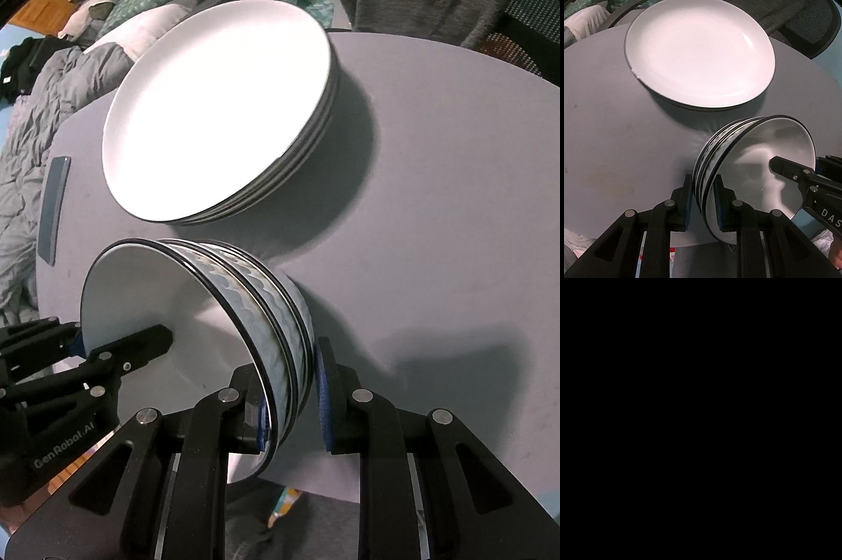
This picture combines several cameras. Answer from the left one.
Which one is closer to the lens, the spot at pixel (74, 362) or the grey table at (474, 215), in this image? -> the grey table at (474, 215)
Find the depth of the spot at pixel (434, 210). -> 12.9 centimeters
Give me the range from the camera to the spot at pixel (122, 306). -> 12.2 centimeters
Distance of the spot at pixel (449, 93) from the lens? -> 11.5 centimeters
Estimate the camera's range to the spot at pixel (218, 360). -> 15.0 centimeters
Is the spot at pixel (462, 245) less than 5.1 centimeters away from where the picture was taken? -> no
